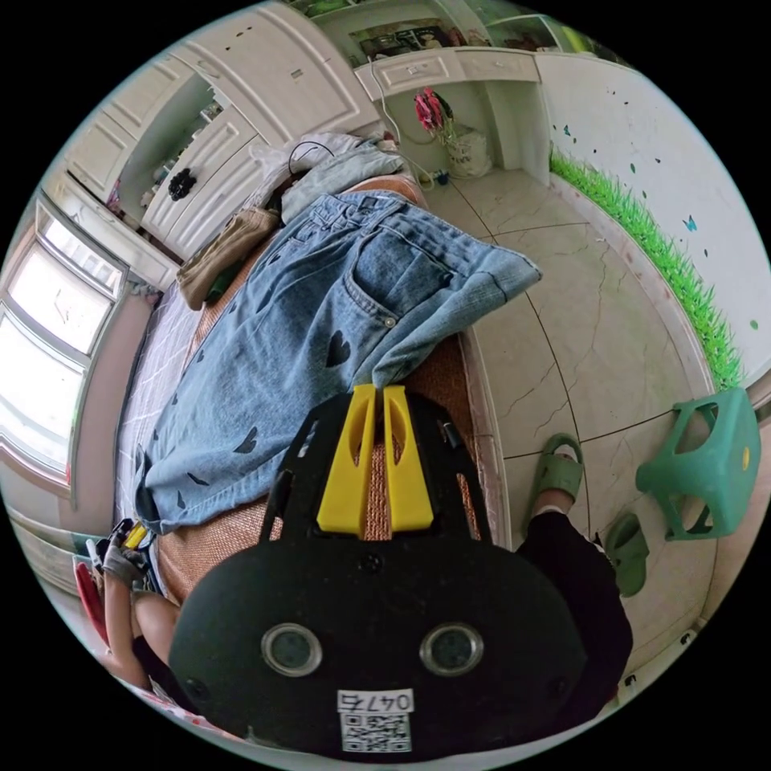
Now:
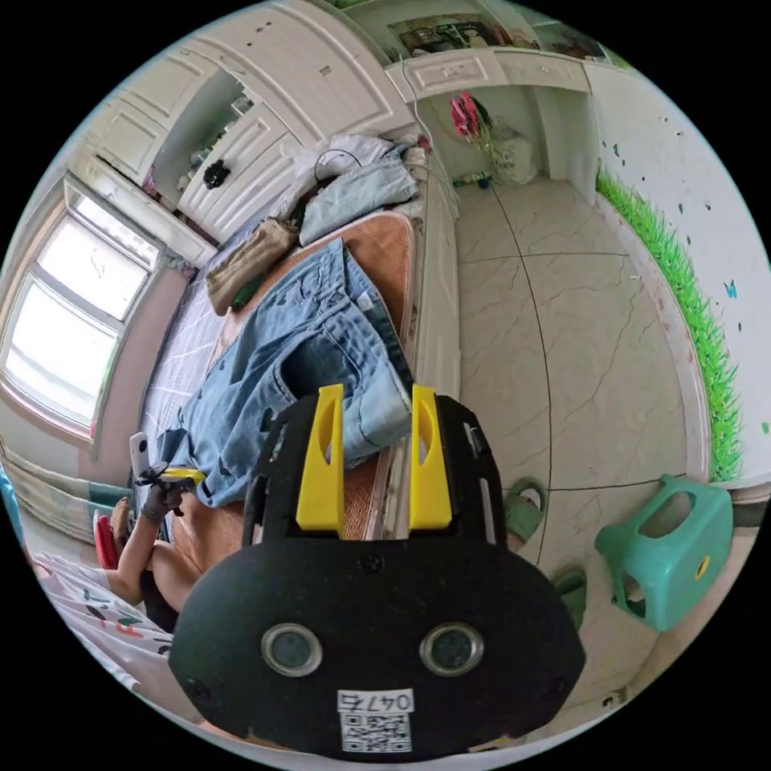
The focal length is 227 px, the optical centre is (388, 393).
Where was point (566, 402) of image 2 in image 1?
[570, 355]
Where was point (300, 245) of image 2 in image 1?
[283, 224]
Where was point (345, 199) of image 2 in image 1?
[327, 180]
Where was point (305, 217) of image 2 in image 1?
[283, 203]
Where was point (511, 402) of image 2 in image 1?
[518, 365]
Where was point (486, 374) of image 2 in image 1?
[486, 343]
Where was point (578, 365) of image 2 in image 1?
[571, 320]
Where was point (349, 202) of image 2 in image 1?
[334, 180]
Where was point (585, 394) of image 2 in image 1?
[584, 345]
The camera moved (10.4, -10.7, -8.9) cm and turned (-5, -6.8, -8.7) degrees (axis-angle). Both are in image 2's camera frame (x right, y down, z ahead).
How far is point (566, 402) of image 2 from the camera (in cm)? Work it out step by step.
In image 1: (570, 355)
Lens distortion: too large to triangulate
Depth by eye ≈ 61.1 cm
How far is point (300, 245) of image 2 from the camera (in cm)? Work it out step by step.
In image 1: (283, 224)
Lens distortion: too large to triangulate
Depth by eye ≈ 58.2 cm
